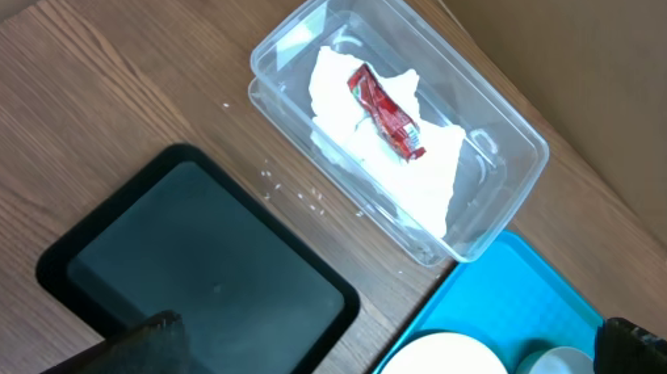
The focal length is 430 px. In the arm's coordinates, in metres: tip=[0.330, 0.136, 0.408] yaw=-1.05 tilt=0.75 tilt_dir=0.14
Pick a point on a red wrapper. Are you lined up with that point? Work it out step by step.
Red wrapper: pixel (397, 125)
Going straight down, the gripper lands at: (272, 291)
Offset right in the picture ≈ 0.133 m
Offset up in the picture ≈ 0.200 m
Picture right, in the arm's axes = (cos(yaw), sin(yaw)) = (cos(-1.05), sin(-1.05)) = (0.498, -0.867)
Picture up, in the arm's axes = (-sin(yaw), cos(yaw)) = (0.867, 0.498)
Move = offset right × picture right + offset up × picture up = 0.133 × (0.498, -0.867) + 0.200 × (0.867, 0.498) = (0.240, -0.016) m
Goal = tip + move = (0.330, 0.136) + (0.240, -0.016) = (0.570, 0.120) m
Distance to move = √(0.240² + (-0.016)²) = 0.241 m
Lined up (within 0.02 m)? 0.241 ≥ 0.02, so no
